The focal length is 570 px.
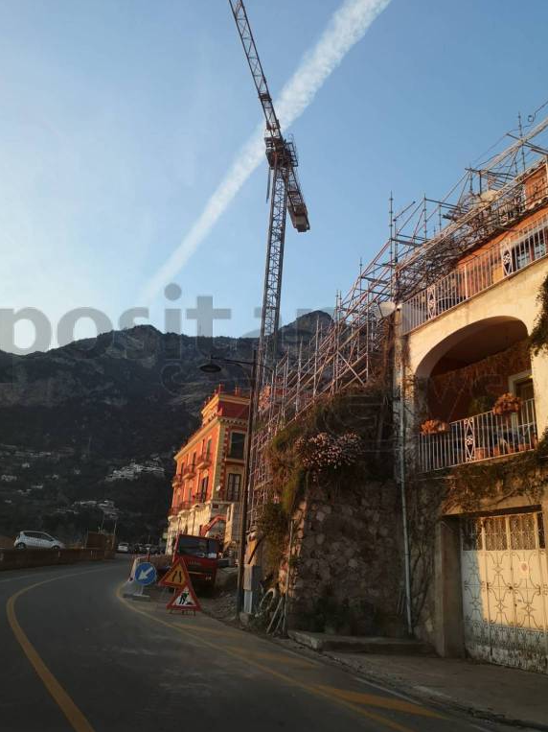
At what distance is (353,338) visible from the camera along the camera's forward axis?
1780cm

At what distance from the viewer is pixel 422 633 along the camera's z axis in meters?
12.0

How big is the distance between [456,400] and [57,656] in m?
10.7

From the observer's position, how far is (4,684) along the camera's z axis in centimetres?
590

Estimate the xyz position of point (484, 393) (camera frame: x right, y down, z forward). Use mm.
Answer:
(5158, 683, 14093)

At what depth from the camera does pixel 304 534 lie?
12.8m

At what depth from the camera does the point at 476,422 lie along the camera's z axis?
41.0 ft

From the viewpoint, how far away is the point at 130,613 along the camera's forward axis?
13575 mm

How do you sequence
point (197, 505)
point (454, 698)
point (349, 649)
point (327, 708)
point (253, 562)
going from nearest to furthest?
point (327, 708) → point (454, 698) → point (349, 649) → point (253, 562) → point (197, 505)

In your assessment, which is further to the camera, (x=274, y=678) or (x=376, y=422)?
(x=376, y=422)

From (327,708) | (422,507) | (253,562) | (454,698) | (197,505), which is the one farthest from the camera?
(197,505)

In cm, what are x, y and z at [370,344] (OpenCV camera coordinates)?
(283, -62, 1688)

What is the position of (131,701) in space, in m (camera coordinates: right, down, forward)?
(-1.39, 3.28, 5.62)

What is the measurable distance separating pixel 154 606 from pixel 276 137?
38.8 meters

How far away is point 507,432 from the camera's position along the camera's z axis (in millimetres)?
11999

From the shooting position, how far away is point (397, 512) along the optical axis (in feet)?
44.5

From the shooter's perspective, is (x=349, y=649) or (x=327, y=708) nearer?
(x=327, y=708)

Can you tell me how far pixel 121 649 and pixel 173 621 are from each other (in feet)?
15.8

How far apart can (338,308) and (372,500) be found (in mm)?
8021

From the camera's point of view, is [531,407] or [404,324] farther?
[404,324]

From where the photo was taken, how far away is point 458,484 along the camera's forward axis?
11808 mm

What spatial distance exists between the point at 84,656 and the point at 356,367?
11.7 meters

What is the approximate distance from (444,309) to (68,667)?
35.1ft
